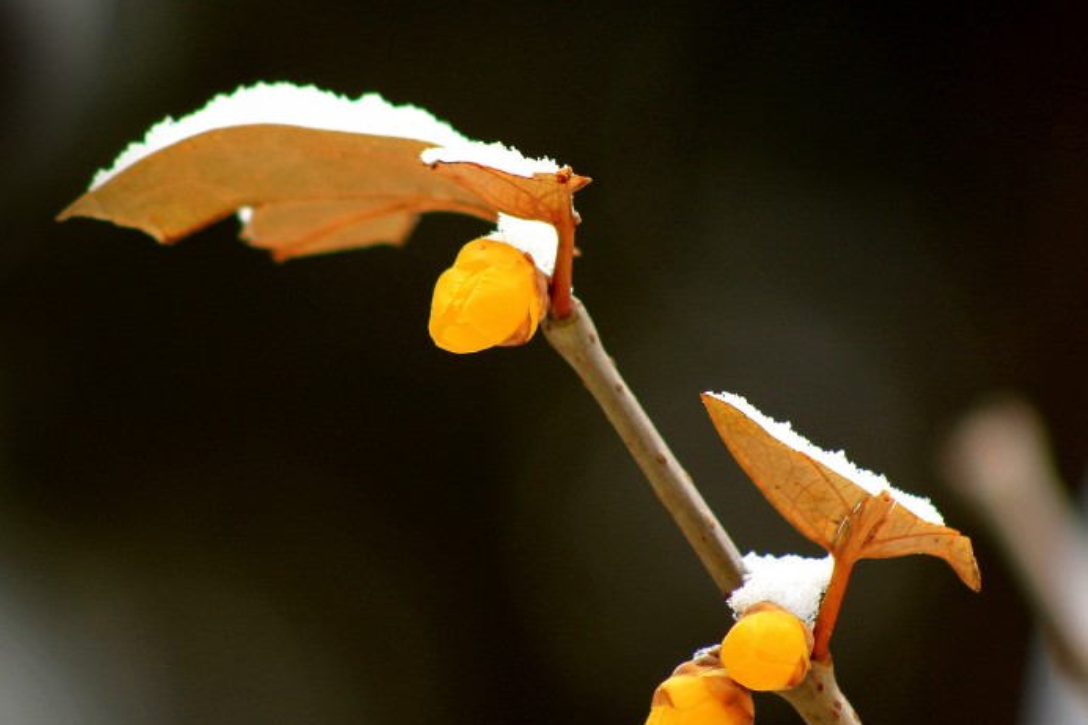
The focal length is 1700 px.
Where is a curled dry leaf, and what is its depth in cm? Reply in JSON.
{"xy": [318, 175], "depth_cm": 16.7}
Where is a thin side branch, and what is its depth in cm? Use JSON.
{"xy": [724, 559], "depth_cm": 14.6}
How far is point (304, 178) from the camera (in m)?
0.168
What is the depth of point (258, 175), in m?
0.168
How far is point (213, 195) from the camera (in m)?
0.168
